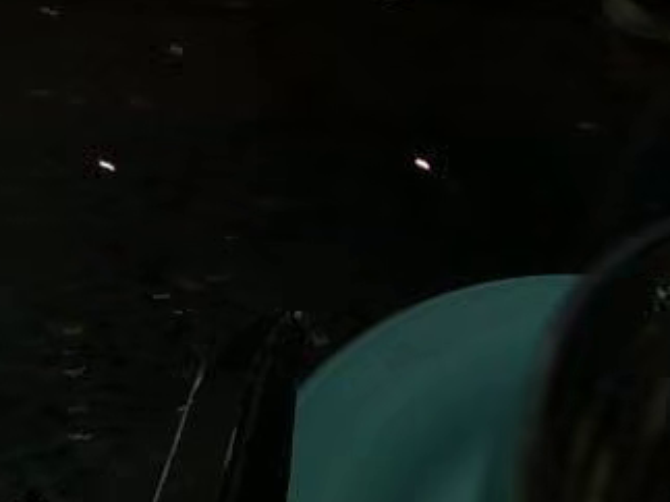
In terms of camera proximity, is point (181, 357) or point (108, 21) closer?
point (181, 357)

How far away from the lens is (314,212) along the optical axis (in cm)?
30.0

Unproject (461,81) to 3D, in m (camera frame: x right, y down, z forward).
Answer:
(0.058, -0.077, 0.372)

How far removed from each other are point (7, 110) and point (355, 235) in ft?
0.448

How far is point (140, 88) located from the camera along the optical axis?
0.331 m

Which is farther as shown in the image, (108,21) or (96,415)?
(108,21)

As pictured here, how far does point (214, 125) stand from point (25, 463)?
0.146m

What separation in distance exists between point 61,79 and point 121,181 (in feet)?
0.190

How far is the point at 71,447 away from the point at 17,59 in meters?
0.170

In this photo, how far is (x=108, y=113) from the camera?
0.320 metres

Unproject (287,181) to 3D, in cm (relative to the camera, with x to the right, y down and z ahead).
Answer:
(-1.7, -2.6, 31.0)

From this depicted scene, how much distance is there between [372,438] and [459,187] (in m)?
0.139

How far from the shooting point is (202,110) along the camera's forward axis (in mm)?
328

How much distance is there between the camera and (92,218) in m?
0.288

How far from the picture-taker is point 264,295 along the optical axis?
273 mm

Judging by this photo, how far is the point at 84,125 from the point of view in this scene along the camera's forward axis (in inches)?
12.36

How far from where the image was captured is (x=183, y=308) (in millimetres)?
267

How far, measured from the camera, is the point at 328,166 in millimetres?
317

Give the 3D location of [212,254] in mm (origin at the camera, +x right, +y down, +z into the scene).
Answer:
(-40, 1, 283)

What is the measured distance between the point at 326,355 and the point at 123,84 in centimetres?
14.7
